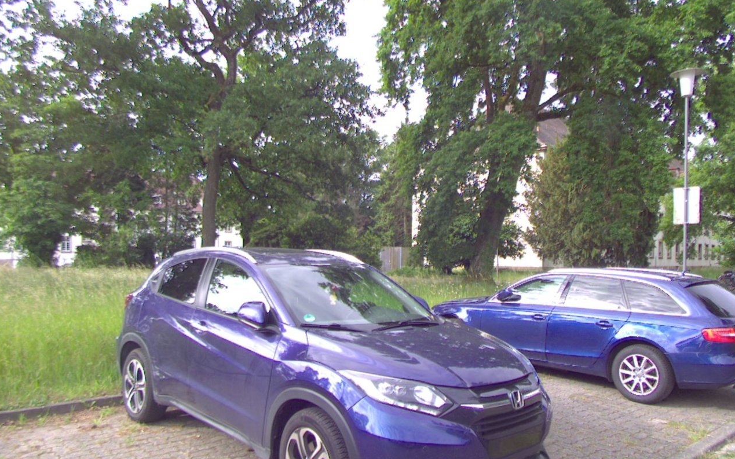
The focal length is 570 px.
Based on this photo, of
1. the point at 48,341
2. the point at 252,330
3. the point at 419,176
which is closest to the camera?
the point at 252,330

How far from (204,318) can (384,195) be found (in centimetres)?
6701

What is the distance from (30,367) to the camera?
581 centimetres

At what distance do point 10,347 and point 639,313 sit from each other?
6945 mm

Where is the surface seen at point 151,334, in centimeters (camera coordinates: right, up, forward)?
(-188, -88, 491)

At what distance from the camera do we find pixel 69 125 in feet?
70.5

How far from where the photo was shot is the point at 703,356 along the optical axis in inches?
237

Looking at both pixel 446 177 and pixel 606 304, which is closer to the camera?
pixel 606 304

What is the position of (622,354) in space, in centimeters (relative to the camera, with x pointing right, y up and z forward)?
(293, -139, 660)

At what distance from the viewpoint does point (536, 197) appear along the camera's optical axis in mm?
43530

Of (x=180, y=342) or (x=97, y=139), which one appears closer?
(x=180, y=342)

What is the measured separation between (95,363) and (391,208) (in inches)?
2455

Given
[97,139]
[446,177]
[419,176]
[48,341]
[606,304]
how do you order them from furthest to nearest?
[419,176], [446,177], [97,139], [606,304], [48,341]

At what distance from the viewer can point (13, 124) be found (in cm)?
4460

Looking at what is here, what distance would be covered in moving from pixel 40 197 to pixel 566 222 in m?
40.5

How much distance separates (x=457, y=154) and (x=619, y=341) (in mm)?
17517

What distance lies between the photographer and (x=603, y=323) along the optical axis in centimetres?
678

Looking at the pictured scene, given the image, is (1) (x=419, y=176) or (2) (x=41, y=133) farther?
(2) (x=41, y=133)

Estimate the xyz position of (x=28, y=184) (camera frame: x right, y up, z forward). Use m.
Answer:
(-24.06, 3.01, 40.46)

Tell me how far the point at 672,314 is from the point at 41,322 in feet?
23.7

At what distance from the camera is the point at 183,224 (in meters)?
43.4

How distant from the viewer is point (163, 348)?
188 inches

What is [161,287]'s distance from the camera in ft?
17.2
